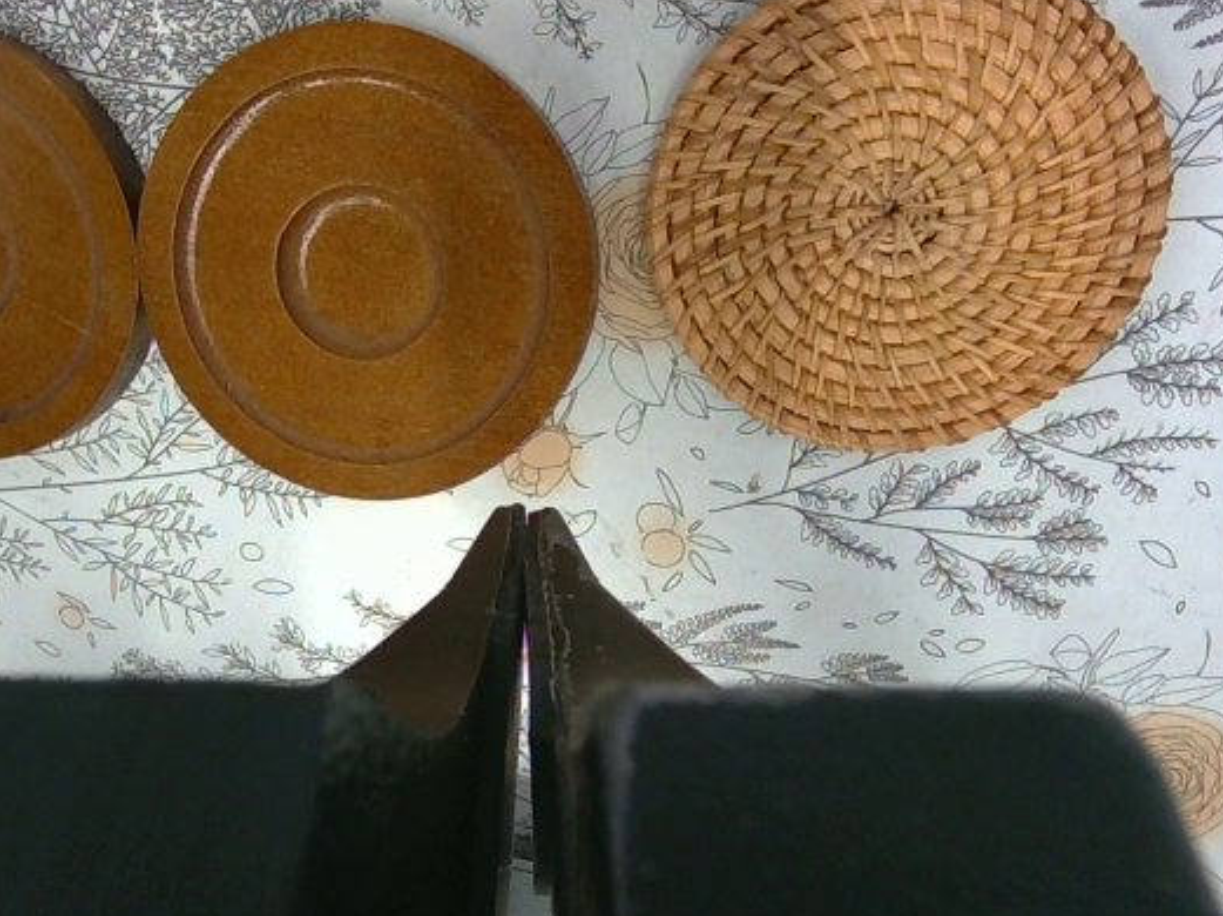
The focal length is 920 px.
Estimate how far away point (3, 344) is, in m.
0.232
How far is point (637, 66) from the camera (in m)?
0.201
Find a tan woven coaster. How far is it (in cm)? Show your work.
Position in the image: (911, 189)
Opposite edges: (736, 28), (1080, 372)
Size in the image = √((1080 - 736)² + (372 - 28)²) = 486 px
True size ≈ 10.5 cm
Depth = focal length × true size / size in the image = 920 × 10.5 / 486 = 19.9 cm
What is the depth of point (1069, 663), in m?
0.222
